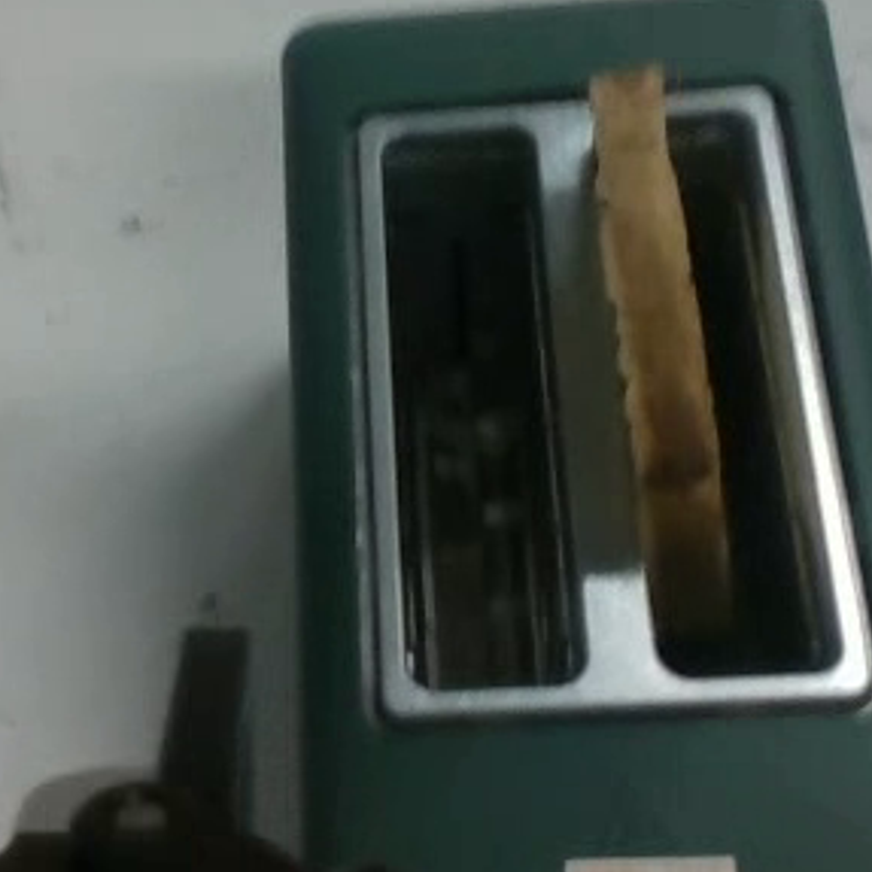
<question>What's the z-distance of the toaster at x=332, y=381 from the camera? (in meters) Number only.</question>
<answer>0.391</answer>
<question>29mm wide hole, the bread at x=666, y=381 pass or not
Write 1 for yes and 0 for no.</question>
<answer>1</answer>
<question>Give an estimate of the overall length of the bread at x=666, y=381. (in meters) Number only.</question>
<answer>0.114</answer>
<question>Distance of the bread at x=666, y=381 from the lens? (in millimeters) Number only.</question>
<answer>330</answer>
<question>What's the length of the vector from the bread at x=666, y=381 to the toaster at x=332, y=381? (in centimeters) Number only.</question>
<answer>8.6</answer>
